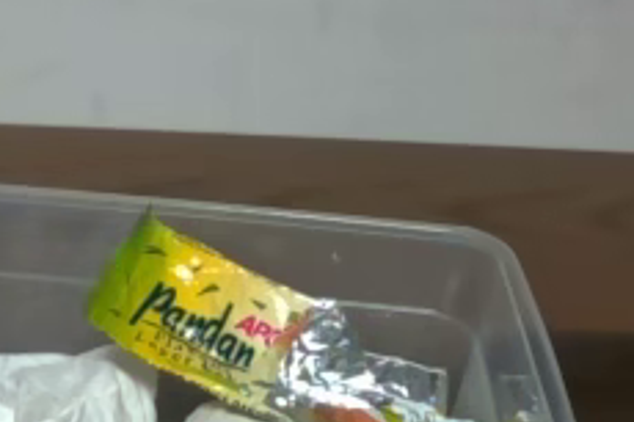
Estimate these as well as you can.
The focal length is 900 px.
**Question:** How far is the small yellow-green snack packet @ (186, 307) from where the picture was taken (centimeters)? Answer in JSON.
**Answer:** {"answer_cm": 30}

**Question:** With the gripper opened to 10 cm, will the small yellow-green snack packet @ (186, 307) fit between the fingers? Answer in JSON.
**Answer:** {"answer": true}

